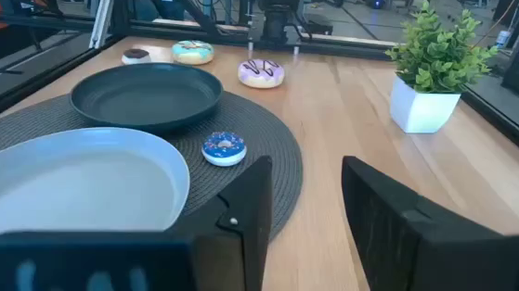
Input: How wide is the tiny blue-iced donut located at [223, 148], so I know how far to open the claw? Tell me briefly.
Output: It measures about 4.8 cm.
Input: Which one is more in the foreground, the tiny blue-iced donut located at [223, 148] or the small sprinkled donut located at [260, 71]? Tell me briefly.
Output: It's the tiny blue-iced donut.
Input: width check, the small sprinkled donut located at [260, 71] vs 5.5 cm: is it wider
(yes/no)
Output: Yes.
